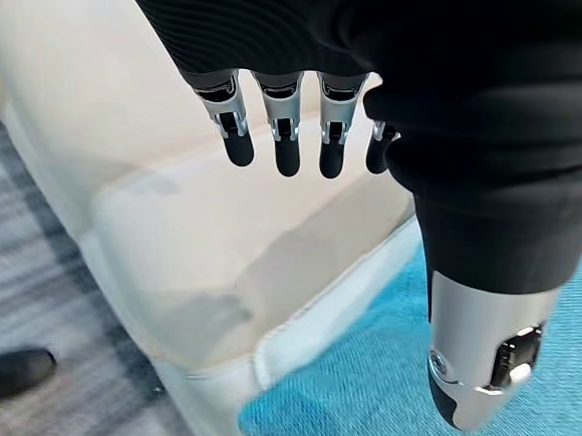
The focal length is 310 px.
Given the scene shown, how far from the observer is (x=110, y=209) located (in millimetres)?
276

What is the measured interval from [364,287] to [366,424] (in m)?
0.134

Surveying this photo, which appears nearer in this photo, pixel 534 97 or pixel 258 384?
pixel 534 97

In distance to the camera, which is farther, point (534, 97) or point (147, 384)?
point (147, 384)

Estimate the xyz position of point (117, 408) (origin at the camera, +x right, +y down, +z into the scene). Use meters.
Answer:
(-0.284, 0.314, 0.518)

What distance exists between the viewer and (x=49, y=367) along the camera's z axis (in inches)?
19.28

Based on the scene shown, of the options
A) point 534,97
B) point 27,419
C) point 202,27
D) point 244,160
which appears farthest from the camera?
point 27,419

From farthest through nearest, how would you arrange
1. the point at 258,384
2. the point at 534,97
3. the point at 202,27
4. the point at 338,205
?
the point at 338,205, the point at 258,384, the point at 202,27, the point at 534,97

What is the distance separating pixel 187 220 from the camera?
0.267 metres

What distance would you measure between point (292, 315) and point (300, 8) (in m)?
0.255

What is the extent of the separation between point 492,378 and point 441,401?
0.063 ft

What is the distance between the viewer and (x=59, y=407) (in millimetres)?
482

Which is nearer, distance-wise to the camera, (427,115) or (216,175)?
(427,115)

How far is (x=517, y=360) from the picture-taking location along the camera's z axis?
0.062 metres

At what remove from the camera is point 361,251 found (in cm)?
34.9

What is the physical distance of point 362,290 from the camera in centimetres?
29.1

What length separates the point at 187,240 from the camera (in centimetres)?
26.6

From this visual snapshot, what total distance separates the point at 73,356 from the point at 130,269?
351mm

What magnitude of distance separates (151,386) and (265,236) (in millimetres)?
440

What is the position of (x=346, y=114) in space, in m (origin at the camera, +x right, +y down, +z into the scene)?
(0.028, -0.052, 0.158)

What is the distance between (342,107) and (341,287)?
19.8cm

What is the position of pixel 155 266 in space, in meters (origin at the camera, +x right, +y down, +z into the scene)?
(-0.115, 0.041, 0.272)

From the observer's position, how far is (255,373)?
259 millimetres
